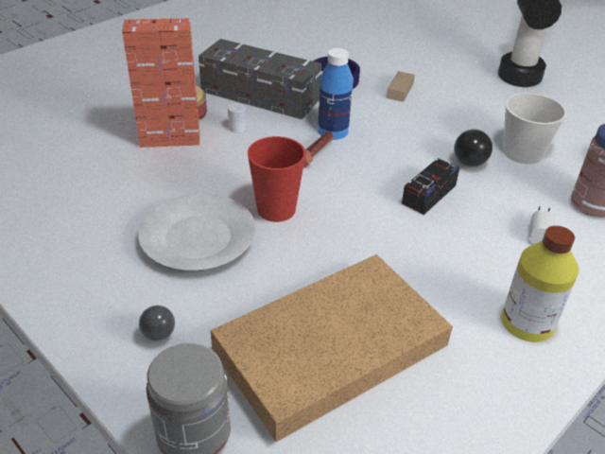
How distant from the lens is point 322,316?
0.74 meters

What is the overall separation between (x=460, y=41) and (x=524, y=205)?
0.52m

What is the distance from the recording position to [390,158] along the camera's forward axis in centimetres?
103.2

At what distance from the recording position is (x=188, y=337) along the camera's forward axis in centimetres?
75.8

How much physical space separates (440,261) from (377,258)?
3.89 inches

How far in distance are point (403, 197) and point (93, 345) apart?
1.490 ft

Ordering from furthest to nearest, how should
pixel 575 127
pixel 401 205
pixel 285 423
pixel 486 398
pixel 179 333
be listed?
pixel 575 127
pixel 401 205
pixel 179 333
pixel 486 398
pixel 285 423

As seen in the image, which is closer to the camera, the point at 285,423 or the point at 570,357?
the point at 285,423

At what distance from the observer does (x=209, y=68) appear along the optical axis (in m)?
1.13

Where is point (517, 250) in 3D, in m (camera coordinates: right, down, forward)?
(0.282, 0.030, 0.882)

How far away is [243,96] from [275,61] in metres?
0.08

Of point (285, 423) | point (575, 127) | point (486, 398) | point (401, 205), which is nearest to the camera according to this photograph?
point (285, 423)

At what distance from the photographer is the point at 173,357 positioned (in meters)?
0.61

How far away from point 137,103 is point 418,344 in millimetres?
548

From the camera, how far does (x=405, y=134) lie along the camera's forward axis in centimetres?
108.3

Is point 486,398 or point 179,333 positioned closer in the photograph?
point 486,398

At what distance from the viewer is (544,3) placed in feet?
3.65

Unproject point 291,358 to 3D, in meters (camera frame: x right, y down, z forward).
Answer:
(-0.011, 0.137, 0.696)

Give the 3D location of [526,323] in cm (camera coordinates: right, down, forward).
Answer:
(25.0, 10.8, 75.1)

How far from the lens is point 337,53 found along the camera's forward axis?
3.260 feet

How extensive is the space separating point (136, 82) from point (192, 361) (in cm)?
50.4

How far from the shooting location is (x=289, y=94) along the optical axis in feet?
3.57

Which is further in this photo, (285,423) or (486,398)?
(486,398)
